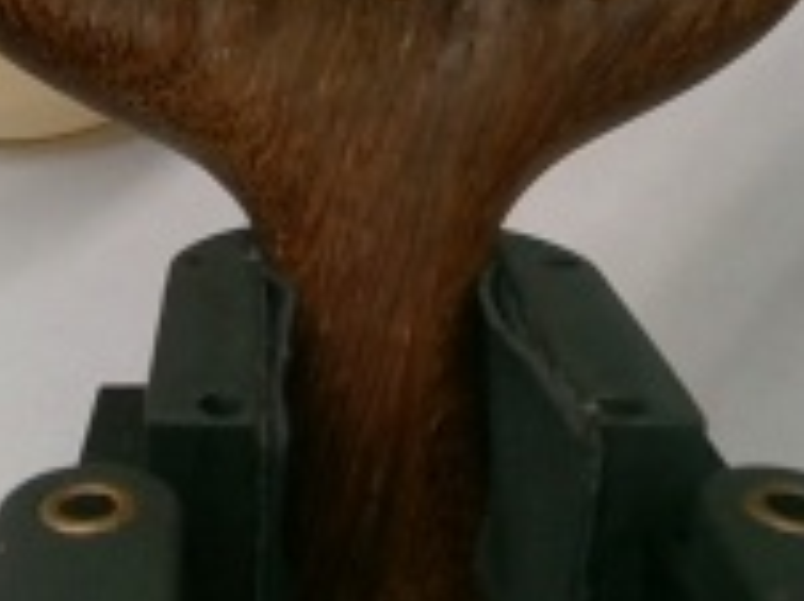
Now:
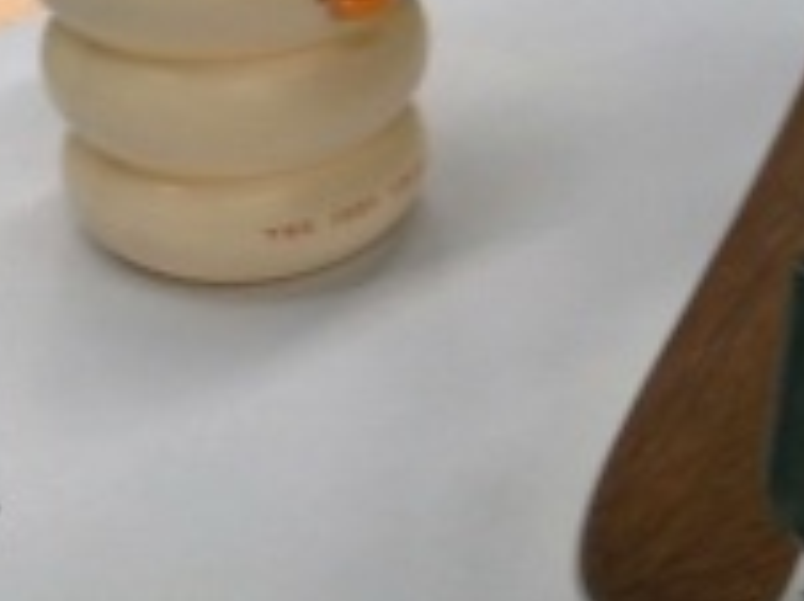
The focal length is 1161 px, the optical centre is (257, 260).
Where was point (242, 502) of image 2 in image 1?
[92, 359]
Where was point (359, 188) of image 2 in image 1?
hidden
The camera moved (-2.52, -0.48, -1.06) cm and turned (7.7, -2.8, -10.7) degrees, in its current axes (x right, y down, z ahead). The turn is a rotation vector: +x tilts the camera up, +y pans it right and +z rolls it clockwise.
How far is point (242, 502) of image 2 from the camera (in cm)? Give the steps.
In image 1: (92, 359)
Lens distortion: small
Corrected for the turn = (92, 359) rotated by (-7.7, 2.8, 10.7) degrees = (116, 489)
Shift in x = 116 - 242 = -126 px
Pixels from centre = 116 - 257 = -141 px
Depth = (focal length * move right - pixels from centre * move ahead) / shift = (1161 * (-2.52) - (-141) * (-1.06)) / (-126) = (-2925.72 - 149.46) / (-126) = -3075.18 / (-126) = 24.4 cm
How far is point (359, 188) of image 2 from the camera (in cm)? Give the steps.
In image 1: hidden, so can't triangulate
Depth by eye: about 29.5 cm
